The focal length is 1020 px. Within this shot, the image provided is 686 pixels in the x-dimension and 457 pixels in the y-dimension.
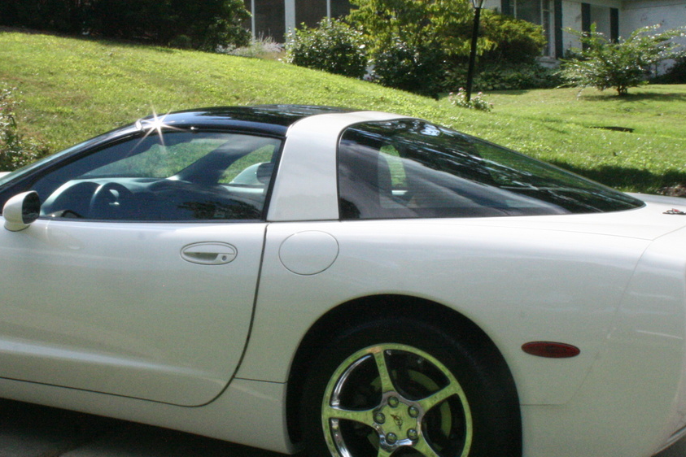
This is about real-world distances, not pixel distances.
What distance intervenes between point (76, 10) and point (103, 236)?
13.2m

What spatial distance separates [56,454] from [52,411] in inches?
21.9

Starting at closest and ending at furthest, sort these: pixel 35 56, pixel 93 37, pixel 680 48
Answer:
1. pixel 35 56
2. pixel 93 37
3. pixel 680 48

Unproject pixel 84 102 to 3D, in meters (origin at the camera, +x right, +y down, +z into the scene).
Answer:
(-2.91, -1.42, 11.22)

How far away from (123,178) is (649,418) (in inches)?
83.2

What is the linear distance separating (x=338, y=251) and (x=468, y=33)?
2239 cm

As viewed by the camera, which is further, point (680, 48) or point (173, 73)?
point (680, 48)

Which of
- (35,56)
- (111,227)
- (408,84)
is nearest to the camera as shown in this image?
(111,227)

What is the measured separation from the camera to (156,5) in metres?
16.1

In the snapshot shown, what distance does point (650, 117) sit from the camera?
19494 millimetres

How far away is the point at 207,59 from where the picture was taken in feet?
49.1

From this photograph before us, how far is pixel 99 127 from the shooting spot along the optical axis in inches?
412

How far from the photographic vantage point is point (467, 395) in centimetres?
320

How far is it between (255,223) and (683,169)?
30.7 feet

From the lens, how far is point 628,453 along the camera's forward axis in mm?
3136

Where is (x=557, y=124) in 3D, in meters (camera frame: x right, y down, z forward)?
(3.21, -1.58, 15.73)

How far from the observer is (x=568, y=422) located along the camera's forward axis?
10.3ft

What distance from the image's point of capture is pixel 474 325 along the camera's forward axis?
326 centimetres

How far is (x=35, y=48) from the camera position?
43.1 feet

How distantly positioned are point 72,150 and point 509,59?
24907mm

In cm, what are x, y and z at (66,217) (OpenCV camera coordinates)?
(-106, -4, 381)

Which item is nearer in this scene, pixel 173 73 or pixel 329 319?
pixel 329 319

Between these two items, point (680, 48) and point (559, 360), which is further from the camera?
point (680, 48)
